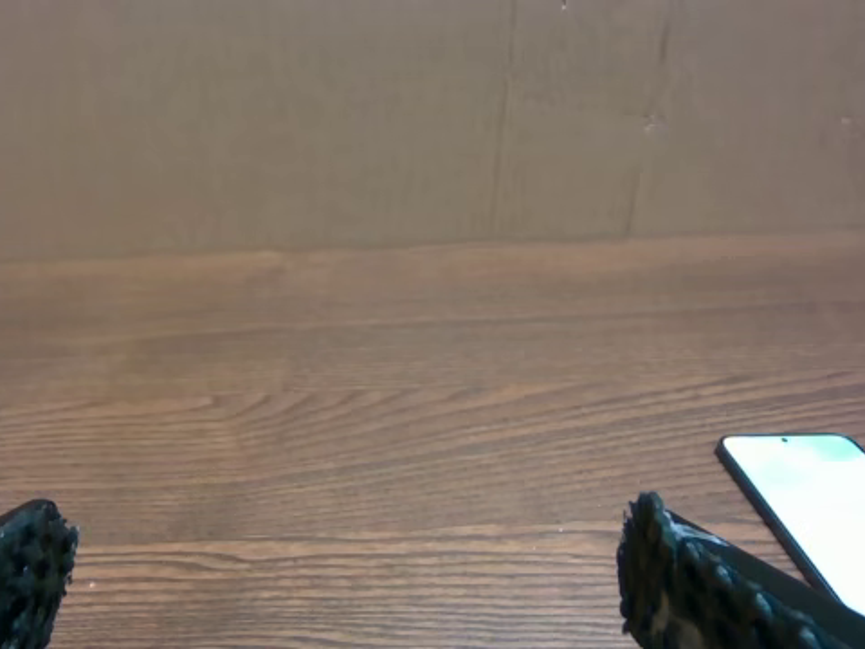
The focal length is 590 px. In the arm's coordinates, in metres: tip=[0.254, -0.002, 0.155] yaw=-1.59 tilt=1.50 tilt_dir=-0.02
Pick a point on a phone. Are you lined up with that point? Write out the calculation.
Phone: at (846, 520)
Spot straight below the gripper: below the picture
Gap right in the picture ≈ 0.241 m
Gap up in the picture ≈ 0.135 m
Picture right, in the arm's axes = (cos(yaw), sin(yaw)) = (cos(-1.59), sin(-1.59)) = (-0.019, -1.000)
Picture up, in the arm's axes = (-sin(yaw), cos(yaw)) = (1.000, -0.019)
Move = gap right × picture right + gap up × picture up = 0.241 × (-0.019, -1.000) + 0.135 × (1.000, -0.019) = (0.130, -0.244) m
New position = tip + move = (0.254, -0.002) + (0.130, -0.244) = (0.384, -0.246) m
Distance to move = √(0.130² + (-0.244)²) = 0.276 m
Lined up (within 0.02 m)? 0.276 ≥ 0.02, so no
